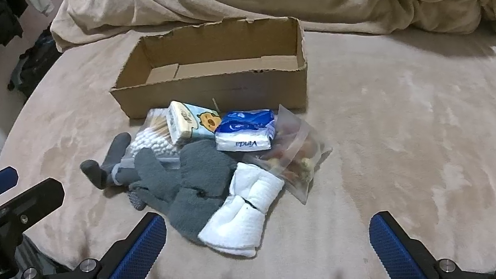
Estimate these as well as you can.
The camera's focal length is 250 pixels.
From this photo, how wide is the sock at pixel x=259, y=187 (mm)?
about 45 mm

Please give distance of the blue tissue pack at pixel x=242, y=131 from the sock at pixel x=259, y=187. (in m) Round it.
about 0.06 m

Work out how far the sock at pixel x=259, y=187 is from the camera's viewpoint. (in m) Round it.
about 0.22 m

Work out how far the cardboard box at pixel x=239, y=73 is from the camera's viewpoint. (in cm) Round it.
about 25 cm

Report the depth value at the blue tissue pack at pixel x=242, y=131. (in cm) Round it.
about 24 cm

